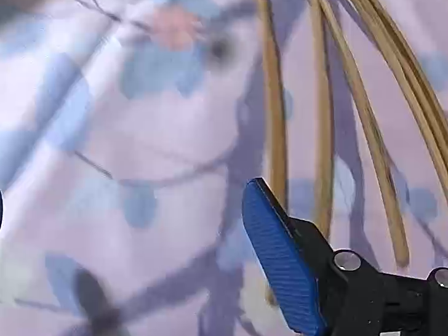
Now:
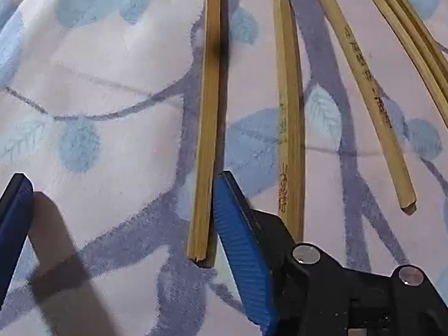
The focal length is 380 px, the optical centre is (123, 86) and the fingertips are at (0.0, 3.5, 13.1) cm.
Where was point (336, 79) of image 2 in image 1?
[355, 153]
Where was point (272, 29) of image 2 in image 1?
[311, 102]
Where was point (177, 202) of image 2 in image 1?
[219, 255]
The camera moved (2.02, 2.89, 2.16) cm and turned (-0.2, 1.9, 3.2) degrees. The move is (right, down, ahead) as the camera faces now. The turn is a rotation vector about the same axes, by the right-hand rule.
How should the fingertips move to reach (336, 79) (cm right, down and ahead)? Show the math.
In image 1: (355, 153)
Lens distortion: too large to triangulate
Depth by eye ≈ 14.3 cm
Right of the camera ≈ 9.0 cm
Down from the camera ≈ -0.3 cm
From the fingertips = (right, down, depth) - fingertips = (9.0, -0.3, 14.3) - (0.0, 3.5, 13.1) = (9.0, -3.8, 1.2) cm
Between the fingers? no
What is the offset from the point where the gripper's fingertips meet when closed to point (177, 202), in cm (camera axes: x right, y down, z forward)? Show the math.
In image 1: (219, 255)
Lens distortion: too large to triangulate
Depth by eye ≈ 12.3 cm
Right of the camera ≈ 1.8 cm
Down from the camera ≈ 3.9 cm
From the fingertips = (right, down, depth) - fingertips = (1.8, 3.9, 12.3) - (0.0, 3.5, 13.1) = (1.8, 0.4, -0.8) cm
Between the fingers? yes
